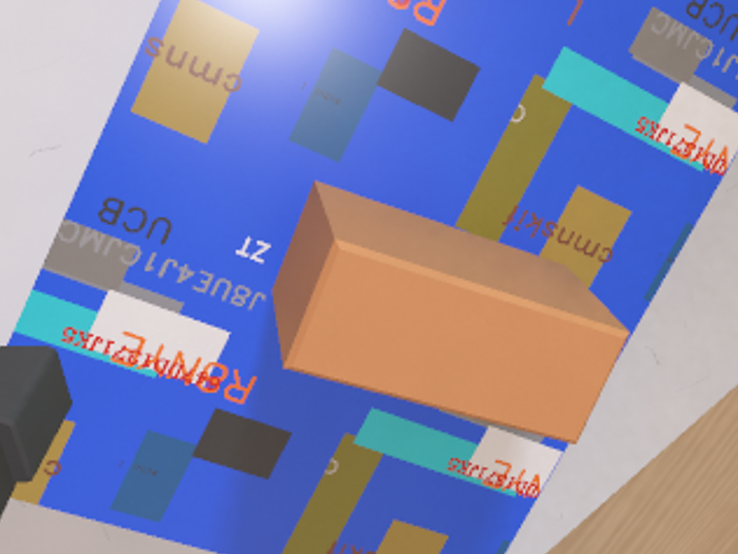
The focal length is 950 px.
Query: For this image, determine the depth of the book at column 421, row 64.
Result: 22.4 centimeters
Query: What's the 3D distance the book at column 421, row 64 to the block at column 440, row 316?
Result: 6.4 centimeters
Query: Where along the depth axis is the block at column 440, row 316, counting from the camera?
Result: 19.9 centimeters
